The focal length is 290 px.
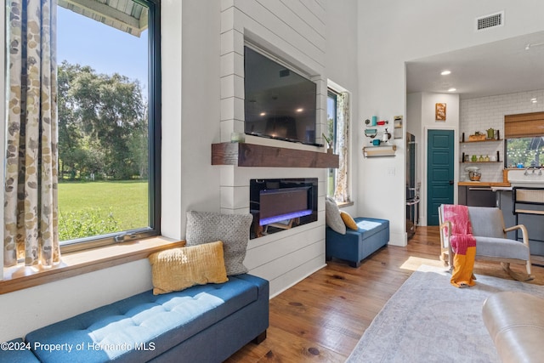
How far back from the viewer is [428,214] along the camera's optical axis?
639 centimetres

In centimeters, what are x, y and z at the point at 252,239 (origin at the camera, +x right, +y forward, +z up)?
(-17, 252, -50)

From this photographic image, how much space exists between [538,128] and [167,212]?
7743 mm

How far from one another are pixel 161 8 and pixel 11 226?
5.94 feet

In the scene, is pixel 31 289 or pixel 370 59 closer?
pixel 31 289

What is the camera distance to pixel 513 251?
2928 millimetres

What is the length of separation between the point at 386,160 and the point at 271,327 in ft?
11.4

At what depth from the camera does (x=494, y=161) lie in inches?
259

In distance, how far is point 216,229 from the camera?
2057mm

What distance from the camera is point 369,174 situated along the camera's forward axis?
492cm

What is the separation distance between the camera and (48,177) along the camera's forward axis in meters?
1.57

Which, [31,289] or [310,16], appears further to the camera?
[310,16]

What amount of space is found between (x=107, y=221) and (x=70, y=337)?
0.86 meters

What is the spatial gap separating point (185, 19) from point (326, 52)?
249cm

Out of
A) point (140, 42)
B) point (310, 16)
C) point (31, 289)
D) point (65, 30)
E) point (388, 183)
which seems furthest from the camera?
point (388, 183)

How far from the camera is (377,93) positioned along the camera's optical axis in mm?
4805

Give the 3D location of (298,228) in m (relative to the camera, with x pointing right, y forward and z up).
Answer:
(0.29, 3.13, -0.51)

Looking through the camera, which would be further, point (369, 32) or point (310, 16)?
point (369, 32)

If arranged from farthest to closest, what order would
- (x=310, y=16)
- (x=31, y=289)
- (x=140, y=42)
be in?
(x=310, y=16)
(x=140, y=42)
(x=31, y=289)

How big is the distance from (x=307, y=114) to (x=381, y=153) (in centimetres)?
199

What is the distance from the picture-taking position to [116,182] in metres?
2.04

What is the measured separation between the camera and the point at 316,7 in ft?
11.2

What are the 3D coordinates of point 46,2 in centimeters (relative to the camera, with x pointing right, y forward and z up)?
(-122, 156, 97)
